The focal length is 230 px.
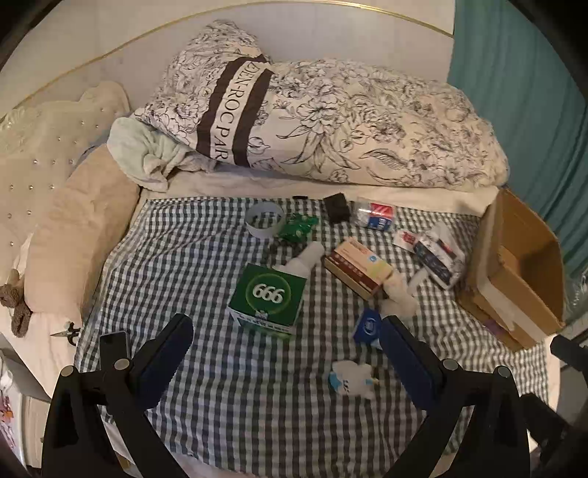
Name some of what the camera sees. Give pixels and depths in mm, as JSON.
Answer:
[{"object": "checked cloth", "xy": [235, 405], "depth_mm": 296}]

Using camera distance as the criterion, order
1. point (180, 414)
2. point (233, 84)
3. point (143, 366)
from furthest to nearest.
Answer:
1. point (233, 84)
2. point (180, 414)
3. point (143, 366)

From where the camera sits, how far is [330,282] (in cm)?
42.2

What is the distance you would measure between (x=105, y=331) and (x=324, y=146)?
0.661m

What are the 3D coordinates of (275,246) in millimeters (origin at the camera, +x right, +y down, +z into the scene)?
(-32, 0, 472)

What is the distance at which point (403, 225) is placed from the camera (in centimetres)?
49.2

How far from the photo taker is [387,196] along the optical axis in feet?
1.730

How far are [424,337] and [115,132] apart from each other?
101.0 centimetres

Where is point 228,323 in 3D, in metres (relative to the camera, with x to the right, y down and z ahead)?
(-0.114, 0.137, 0.380)

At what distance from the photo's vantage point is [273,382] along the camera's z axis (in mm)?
320

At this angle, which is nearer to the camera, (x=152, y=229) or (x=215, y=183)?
(x=152, y=229)

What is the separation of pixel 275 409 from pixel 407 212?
52.0 cm

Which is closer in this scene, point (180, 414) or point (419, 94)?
point (180, 414)

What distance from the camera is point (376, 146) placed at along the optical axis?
0.473 meters

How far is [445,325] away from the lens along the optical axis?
1.112 ft

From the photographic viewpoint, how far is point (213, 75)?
0.507m

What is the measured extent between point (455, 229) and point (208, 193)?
26.32 inches

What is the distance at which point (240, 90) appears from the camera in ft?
1.540
